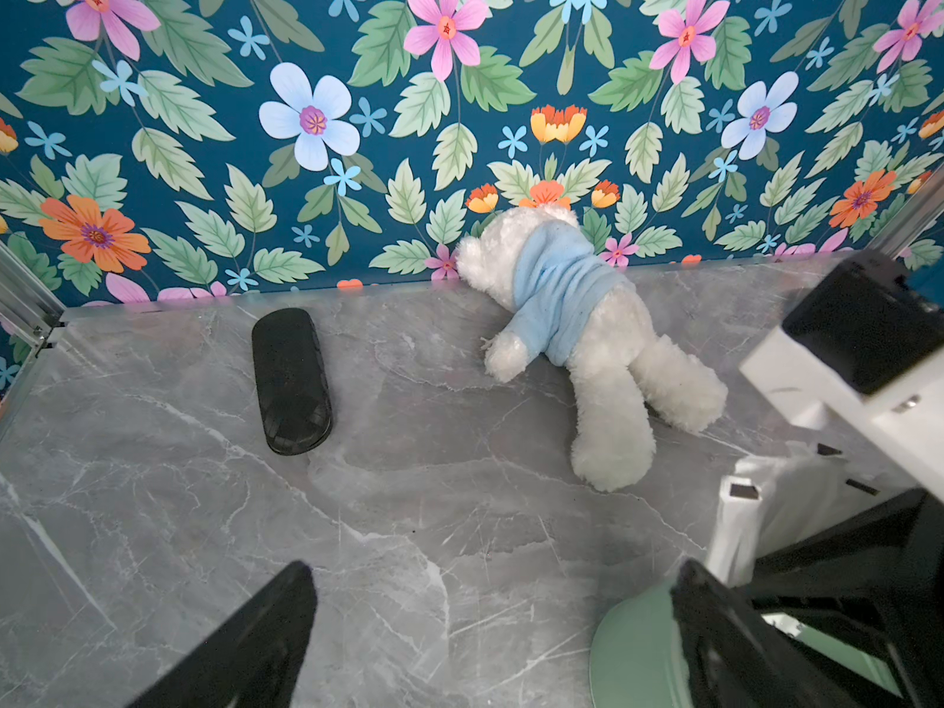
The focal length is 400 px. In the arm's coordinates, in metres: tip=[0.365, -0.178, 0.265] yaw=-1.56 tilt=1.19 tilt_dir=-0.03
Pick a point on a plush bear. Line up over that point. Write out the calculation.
Plush bear: at (580, 318)
Going straight down, the gripper lands at: (469, 679)
Error right in the picture ≈ 0.090 m
Error up in the picture ≈ 0.245 m
Picture right, in the arm's axes = (cos(yaw), sin(yaw)) = (cos(-1.56), sin(-1.56)) = (0.011, -1.000)
Picture up, in the arm's axes = (-sin(yaw), cos(yaw)) = (1.000, 0.011)
Move = error right × picture right + error up × picture up = 0.090 × (0.011, -1.000) + 0.245 × (1.000, 0.011) = (0.246, -0.087) m
New position = tip + move = (0.365, -0.178) + (0.246, -0.087) = (0.611, -0.265) m
Length of the move = √(0.246² + (-0.087)²) = 0.261 m
Lined up before the move (within 0.02 m)? 0.261 ≥ 0.02, so no
